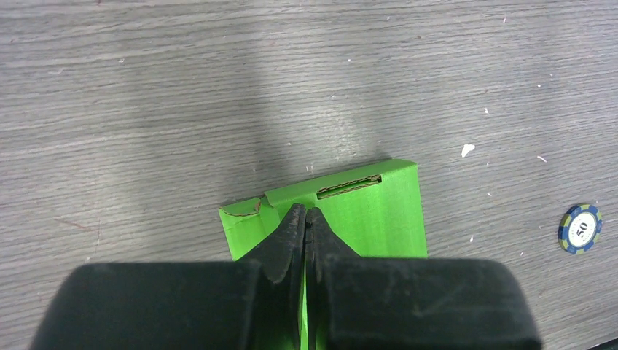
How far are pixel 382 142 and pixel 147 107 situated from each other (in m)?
0.13

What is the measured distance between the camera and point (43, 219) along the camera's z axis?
147 millimetres

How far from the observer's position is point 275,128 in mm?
168

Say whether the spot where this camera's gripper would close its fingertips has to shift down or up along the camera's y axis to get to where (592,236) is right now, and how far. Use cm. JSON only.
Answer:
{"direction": "down", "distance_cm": 2.9}

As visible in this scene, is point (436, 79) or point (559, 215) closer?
point (436, 79)

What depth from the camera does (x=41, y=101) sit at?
139mm

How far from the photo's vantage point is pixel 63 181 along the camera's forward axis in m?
0.15

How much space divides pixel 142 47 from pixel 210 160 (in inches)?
2.38

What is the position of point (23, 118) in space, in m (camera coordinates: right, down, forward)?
(-0.126, -0.026, 0.138)

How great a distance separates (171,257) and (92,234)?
0.127 ft

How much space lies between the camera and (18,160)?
14.0 cm

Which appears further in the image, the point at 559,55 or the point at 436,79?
the point at 559,55

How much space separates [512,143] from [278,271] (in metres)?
0.20

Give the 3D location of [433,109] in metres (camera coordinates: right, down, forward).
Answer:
(0.076, -0.041, 0.191)

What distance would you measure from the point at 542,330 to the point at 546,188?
11.9 cm

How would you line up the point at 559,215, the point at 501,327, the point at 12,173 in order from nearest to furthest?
the point at 501,327 < the point at 12,173 < the point at 559,215

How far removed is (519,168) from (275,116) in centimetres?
17.4

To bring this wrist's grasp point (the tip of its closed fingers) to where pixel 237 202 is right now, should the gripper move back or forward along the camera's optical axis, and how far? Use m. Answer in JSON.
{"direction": "forward", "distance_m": 0.020}

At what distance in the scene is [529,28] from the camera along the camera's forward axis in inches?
7.84

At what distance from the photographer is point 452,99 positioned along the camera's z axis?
19.3 cm

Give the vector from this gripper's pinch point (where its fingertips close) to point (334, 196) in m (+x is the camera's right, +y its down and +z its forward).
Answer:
(0.015, -0.008, 0.004)

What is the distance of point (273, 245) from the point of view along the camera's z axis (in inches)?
3.71

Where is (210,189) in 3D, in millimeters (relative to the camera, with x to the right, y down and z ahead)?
(-51, 6, 164)

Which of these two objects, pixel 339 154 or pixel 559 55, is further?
pixel 559 55

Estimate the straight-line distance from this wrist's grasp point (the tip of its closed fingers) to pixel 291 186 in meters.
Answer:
0.03

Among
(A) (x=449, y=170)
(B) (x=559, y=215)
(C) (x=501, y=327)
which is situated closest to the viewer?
(C) (x=501, y=327)

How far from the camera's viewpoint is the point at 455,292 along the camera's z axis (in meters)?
0.03
